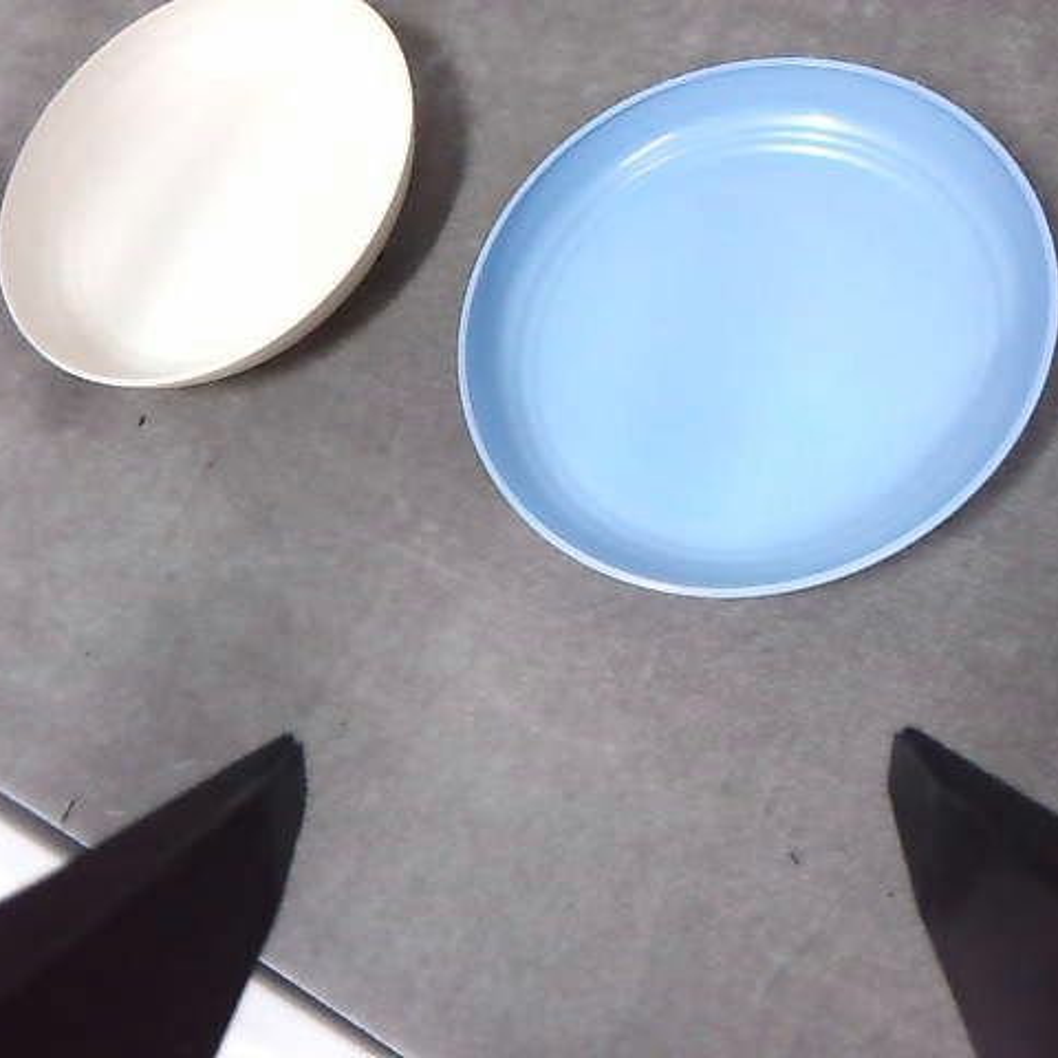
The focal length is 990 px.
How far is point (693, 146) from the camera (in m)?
0.380
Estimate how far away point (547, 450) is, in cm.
36.0
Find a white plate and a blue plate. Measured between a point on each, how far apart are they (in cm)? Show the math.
White plate: pixel (208, 188), depth ~ 44.4 cm
Blue plate: pixel (759, 325), depth ~ 35.8 cm
Offset across the image ~ 24.4 cm
Depth offset = 44.4 - 35.8 = 8.6 cm
Straight-line distance = sqrt(offset across the image**2 + depth offset**2) = sqrt(24.4**2 + 8.6**2) = 25.9 cm
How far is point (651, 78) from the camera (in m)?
0.408
